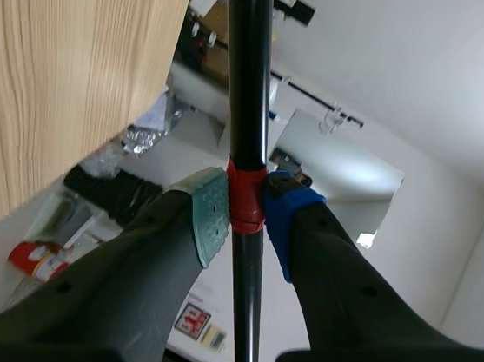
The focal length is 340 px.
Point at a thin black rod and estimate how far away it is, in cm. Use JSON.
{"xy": [247, 245], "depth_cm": 12.6}
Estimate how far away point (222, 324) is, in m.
2.348
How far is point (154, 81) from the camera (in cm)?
41.5
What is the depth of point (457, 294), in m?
2.359
